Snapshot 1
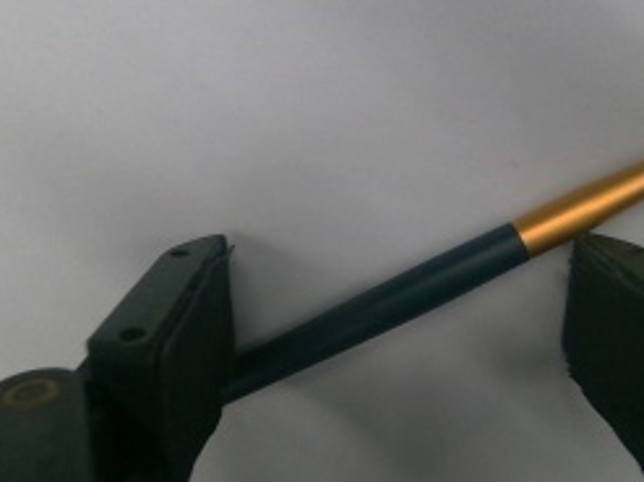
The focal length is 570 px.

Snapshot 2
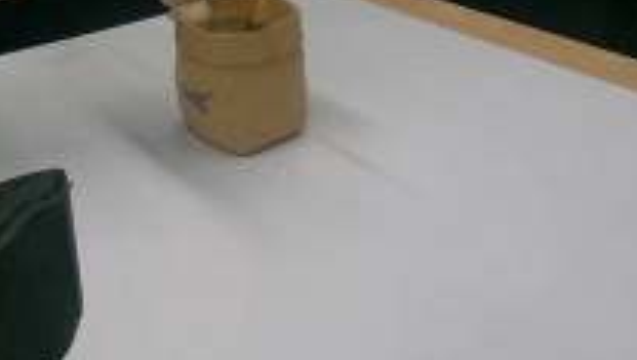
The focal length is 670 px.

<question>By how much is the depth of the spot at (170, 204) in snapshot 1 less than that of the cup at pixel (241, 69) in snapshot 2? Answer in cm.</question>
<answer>26.7 centimetres.</answer>
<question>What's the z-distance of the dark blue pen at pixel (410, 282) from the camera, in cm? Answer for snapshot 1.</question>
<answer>9.9 centimetres.</answer>
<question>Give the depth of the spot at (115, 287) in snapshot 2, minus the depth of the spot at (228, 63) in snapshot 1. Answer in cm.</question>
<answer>20.6 centimetres.</answer>
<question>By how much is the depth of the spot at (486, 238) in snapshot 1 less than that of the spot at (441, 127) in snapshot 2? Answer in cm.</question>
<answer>32.3 centimetres.</answer>
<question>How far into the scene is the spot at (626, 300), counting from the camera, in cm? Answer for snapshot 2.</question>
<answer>28.6 centimetres.</answer>
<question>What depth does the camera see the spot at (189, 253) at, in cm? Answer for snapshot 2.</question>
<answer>32.1 centimetres.</answer>
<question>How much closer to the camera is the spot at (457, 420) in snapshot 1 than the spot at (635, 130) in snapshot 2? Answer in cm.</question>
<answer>30.3 centimetres.</answer>
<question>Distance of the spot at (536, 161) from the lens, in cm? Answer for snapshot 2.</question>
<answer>38.4 centimetres.</answer>
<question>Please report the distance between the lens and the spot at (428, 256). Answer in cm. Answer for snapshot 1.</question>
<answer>10.1 centimetres.</answer>
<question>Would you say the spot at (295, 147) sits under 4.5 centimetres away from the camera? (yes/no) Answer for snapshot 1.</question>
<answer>No.</answer>
